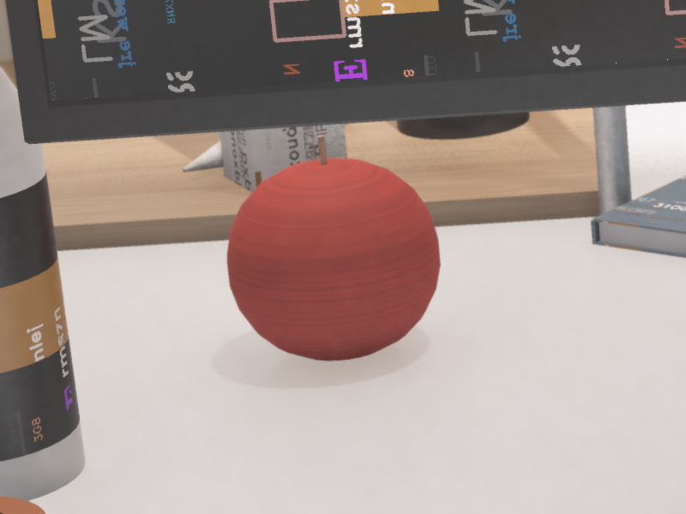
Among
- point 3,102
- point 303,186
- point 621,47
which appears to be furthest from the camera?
point 303,186

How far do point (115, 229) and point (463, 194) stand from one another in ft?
0.48

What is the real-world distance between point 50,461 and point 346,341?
0.12 meters

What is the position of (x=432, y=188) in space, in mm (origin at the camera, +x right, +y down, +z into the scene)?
(37, -29, 1034)

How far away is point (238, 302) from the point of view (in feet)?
2.83

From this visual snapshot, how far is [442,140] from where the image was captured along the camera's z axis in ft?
3.64

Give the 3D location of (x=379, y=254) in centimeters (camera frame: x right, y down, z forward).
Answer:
(1.2, -0.1, 83.7)

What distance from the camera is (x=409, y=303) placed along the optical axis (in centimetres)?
84.9

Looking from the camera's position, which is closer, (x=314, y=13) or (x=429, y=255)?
(x=314, y=13)

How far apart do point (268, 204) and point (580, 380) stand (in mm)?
122

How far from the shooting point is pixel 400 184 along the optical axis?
85.9 cm

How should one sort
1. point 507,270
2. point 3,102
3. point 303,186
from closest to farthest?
1. point 3,102
2. point 303,186
3. point 507,270

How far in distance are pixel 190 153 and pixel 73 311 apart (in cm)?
18.8

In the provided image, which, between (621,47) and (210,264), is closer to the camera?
(621,47)

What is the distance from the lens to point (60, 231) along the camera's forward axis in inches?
40.73

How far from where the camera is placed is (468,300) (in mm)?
923

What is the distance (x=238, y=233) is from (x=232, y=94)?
201mm

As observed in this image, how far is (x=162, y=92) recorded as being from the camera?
66.0 cm

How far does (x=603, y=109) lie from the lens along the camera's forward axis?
0.99 metres

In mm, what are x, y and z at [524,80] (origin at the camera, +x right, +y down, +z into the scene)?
(47, -46, 647)

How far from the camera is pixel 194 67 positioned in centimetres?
65.6

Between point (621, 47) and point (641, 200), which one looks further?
point (641, 200)

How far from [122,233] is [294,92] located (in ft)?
1.27
